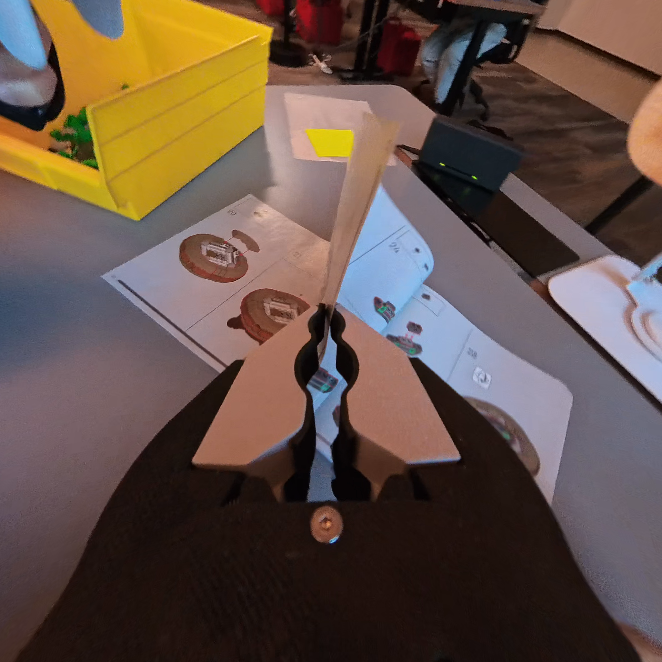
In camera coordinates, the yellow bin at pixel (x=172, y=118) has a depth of 10.2 inches.
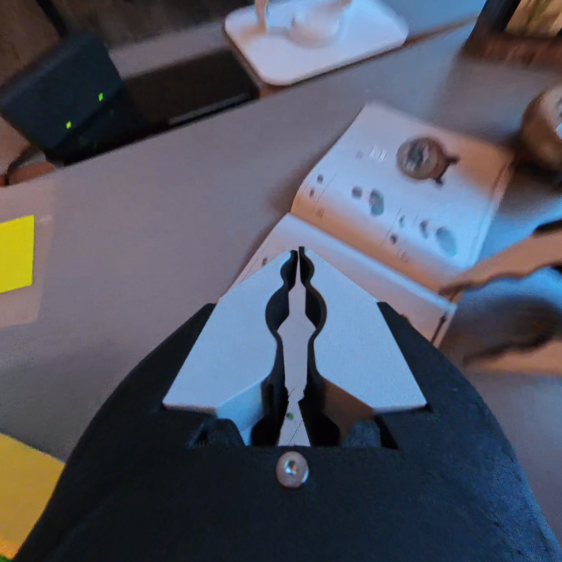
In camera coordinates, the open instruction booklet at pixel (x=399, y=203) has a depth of 10.4 inches.
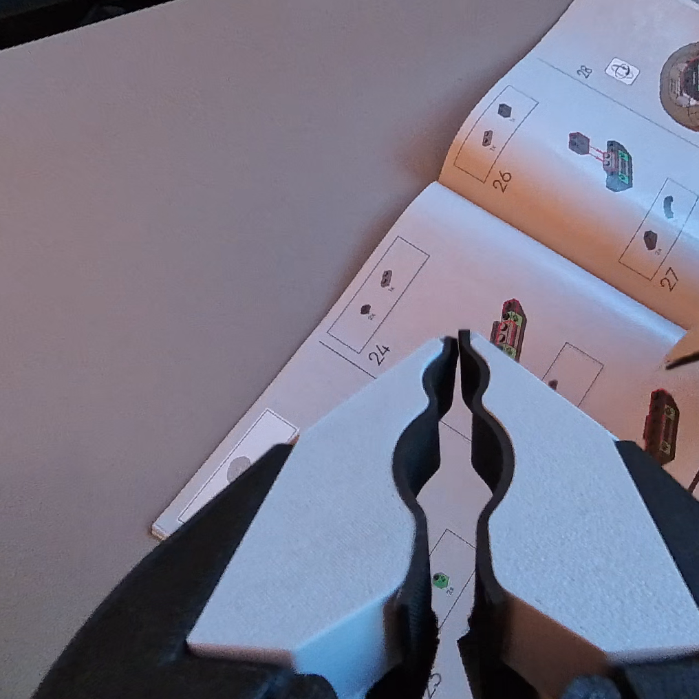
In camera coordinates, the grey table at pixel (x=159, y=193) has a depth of 11.1 inches.
